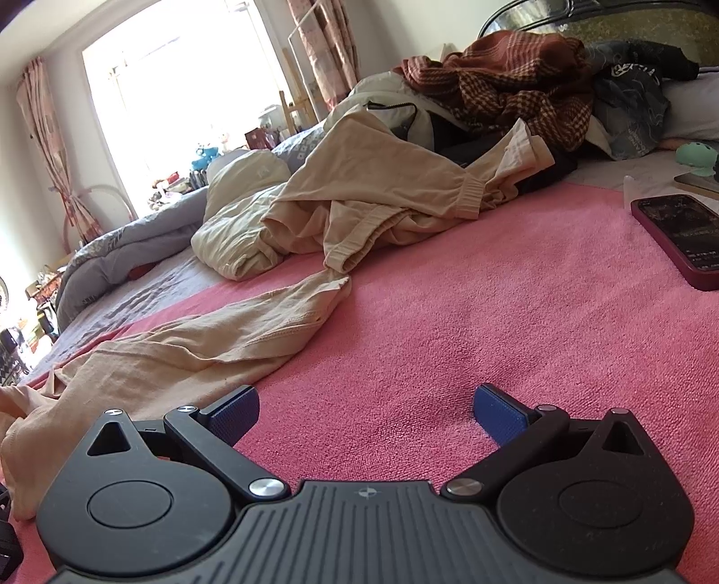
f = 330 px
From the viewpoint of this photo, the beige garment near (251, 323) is 0.278 m away.
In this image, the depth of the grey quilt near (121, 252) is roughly 0.870 m.
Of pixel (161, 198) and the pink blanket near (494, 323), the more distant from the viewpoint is pixel (161, 198).
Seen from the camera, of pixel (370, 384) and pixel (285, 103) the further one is pixel (285, 103).
